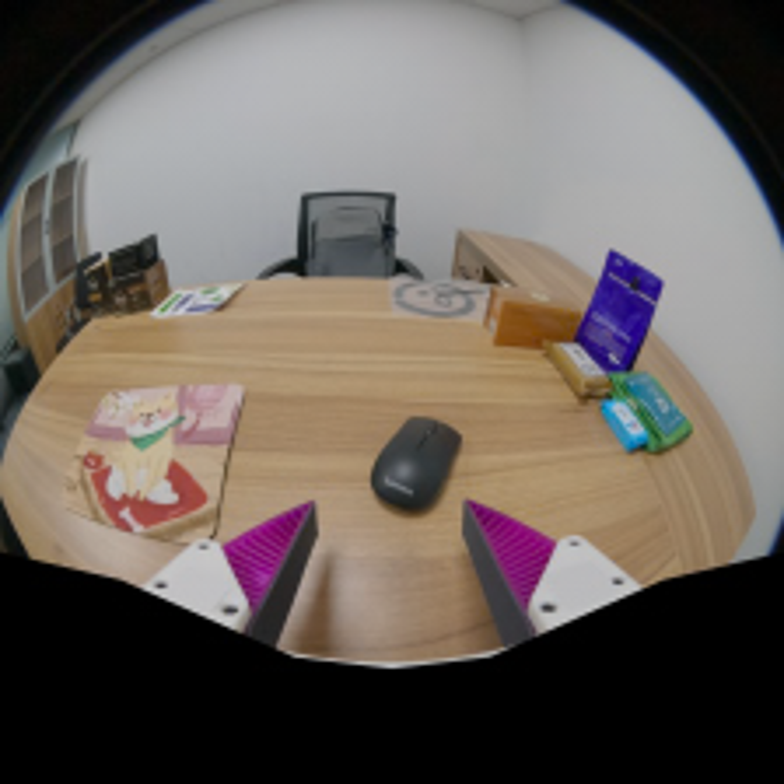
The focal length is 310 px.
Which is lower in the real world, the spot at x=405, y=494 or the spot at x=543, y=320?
The spot at x=405, y=494 is lower.
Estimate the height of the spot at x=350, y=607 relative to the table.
Its height is 0.0 cm.
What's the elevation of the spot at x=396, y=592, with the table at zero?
Its height is 0.0 cm.
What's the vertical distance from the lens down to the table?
The camera is at 23.7 cm.
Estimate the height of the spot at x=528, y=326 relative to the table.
Its height is 3.9 cm.
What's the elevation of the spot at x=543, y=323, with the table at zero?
Its height is 4.7 cm.
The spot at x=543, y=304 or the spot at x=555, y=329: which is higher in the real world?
It's the spot at x=543, y=304.
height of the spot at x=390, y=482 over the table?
It's 2.6 cm up.
